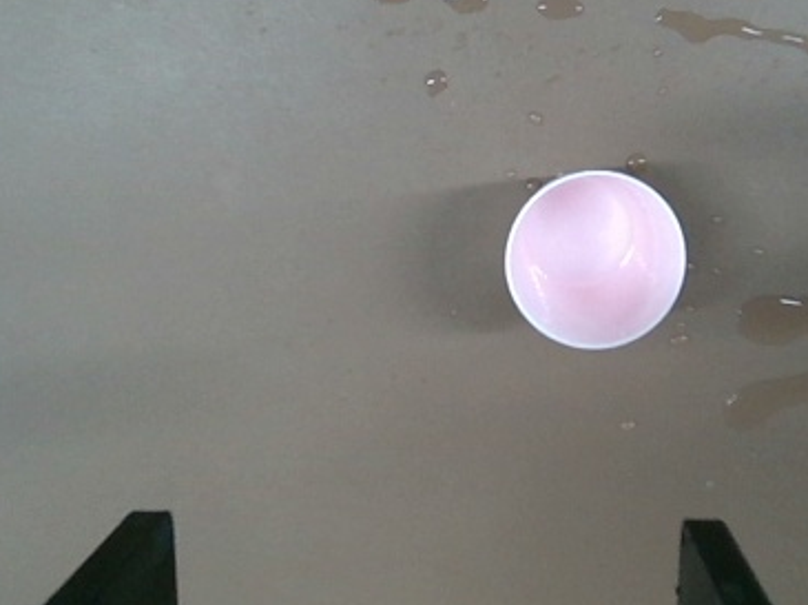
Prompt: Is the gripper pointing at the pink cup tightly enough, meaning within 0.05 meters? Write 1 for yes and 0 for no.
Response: 0

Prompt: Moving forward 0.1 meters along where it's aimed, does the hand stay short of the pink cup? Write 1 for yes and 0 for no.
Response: 1

